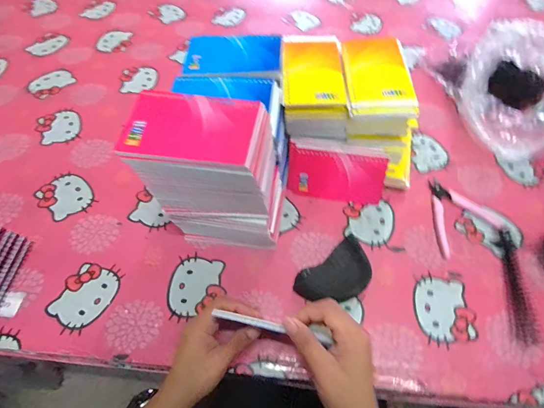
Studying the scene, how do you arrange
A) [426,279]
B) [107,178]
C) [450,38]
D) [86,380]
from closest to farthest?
[426,279] → [107,178] → [450,38] → [86,380]

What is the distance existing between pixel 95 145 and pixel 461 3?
87.9 centimetres

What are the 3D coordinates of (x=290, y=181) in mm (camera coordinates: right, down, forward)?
(29, -34, 483)

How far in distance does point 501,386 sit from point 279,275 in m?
0.288

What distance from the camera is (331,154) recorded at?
1.458ft

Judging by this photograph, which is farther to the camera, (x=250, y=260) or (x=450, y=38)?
(x=450, y=38)

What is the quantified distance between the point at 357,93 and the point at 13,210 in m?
0.533

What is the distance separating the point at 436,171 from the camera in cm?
49.5

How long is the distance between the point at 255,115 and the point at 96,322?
327mm

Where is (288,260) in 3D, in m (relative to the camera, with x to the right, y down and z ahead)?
(0.025, 0.078, 0.441)

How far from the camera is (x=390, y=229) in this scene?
0.452 meters

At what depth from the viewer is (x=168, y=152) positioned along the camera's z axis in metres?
0.325

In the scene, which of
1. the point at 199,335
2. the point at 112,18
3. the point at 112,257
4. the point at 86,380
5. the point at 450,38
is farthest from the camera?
the point at 86,380

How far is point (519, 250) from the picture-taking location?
1.361 feet

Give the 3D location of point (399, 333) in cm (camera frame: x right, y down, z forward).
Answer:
(15.8, 15.8, 38.1)

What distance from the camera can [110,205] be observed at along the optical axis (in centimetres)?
51.2

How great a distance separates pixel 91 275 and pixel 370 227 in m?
0.391

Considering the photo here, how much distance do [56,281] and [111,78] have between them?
1.335 feet

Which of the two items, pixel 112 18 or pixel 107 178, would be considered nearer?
pixel 107 178

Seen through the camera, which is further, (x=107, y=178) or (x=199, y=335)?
(x=107, y=178)

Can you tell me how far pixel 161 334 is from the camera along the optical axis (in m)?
0.408

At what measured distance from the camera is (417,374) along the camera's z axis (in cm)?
35.9

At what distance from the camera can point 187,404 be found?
0.329 m
